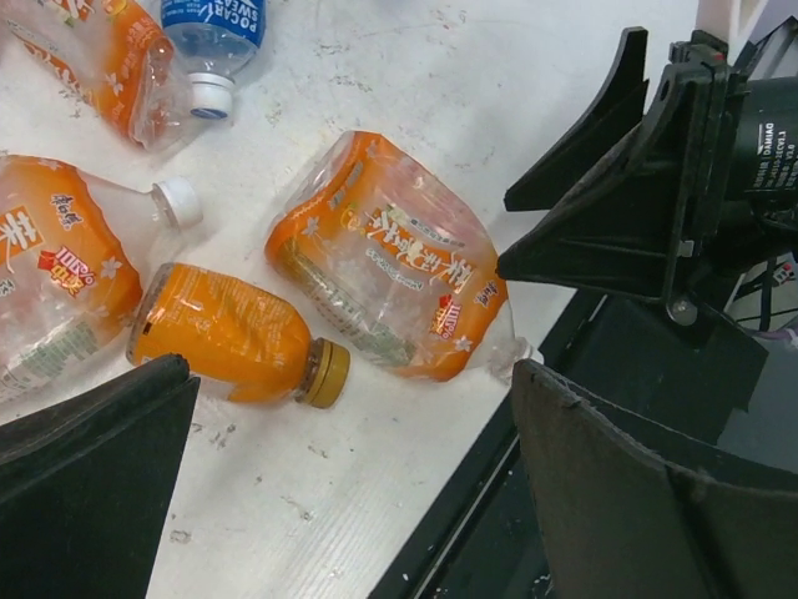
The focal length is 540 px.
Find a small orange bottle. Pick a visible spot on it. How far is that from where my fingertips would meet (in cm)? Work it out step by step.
Where the fingertips would meet: at (348, 367), depth ≈ 14.9 cm
Small orange bottle: at (210, 318), depth ≈ 27.9 cm
Forward = object depth − fingertip depth = 27.9 − 14.9 = 13.0 cm
Right of the fingertips ≈ -7.6 cm
Down from the fingertips ≈ -1.0 cm
Distance = √(forward² + right² + down²) = √(13.0² + (-7.6)² + (-1.0)²) = 15.1 cm
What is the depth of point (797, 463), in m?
0.42
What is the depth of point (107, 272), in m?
0.27
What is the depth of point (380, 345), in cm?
31.1
